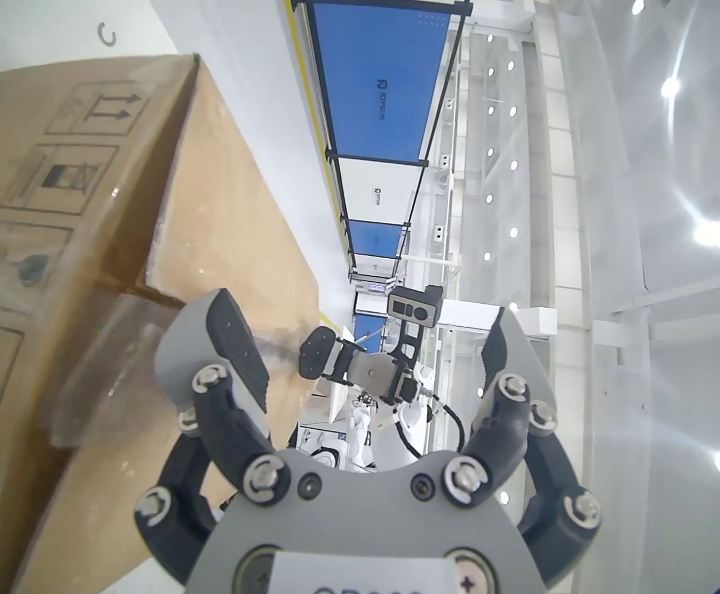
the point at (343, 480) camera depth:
0.2 feet.
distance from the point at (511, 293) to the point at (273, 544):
20.9 feet.
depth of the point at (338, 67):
7.1 feet.
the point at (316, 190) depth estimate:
9.8 feet.
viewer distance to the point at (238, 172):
0.5 feet.
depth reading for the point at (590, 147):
15.4 feet.
